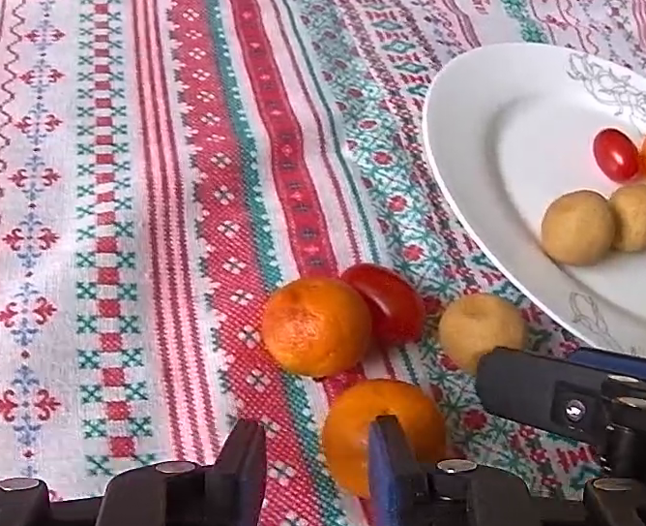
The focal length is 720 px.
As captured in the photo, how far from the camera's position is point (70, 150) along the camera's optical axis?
253 mm

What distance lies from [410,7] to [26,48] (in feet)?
0.657

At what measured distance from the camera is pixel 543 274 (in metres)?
0.246

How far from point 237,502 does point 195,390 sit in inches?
3.89

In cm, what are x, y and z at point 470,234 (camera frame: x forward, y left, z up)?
(24.7, -5.1, 1.0)

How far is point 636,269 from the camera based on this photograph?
10.71 inches

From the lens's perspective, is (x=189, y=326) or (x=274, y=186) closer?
(x=189, y=326)

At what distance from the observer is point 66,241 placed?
0.223 meters

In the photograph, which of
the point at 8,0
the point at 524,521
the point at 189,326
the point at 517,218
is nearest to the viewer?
the point at 524,521

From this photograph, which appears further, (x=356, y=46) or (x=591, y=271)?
(x=356, y=46)

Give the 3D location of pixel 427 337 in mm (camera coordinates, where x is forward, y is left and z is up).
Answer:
(235, -34, -24)

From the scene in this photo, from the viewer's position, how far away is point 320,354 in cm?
19.7

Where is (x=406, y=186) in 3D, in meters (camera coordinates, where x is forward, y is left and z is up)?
(0.273, -0.032, 0.029)

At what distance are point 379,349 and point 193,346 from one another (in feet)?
0.190

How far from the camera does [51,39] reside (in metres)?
0.294

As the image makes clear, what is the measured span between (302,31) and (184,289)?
16.1cm

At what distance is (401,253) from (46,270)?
12.2 cm

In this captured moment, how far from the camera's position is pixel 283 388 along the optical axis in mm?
211

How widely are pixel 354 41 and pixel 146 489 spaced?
0.925 ft

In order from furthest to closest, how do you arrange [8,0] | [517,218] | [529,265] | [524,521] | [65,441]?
[8,0]
[517,218]
[529,265]
[65,441]
[524,521]

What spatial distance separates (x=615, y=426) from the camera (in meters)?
0.130

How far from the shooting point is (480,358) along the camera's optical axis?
197 millimetres

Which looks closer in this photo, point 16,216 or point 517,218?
point 16,216
